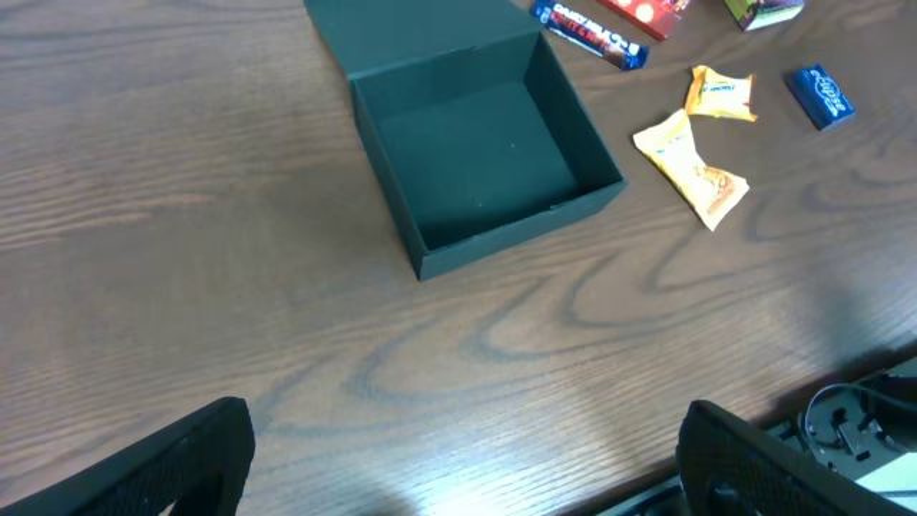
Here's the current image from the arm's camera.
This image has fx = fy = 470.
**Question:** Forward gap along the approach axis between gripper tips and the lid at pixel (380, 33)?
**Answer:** about 43.2 cm

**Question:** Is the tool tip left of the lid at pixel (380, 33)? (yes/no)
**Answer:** no

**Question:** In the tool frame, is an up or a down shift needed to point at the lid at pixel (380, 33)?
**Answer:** up

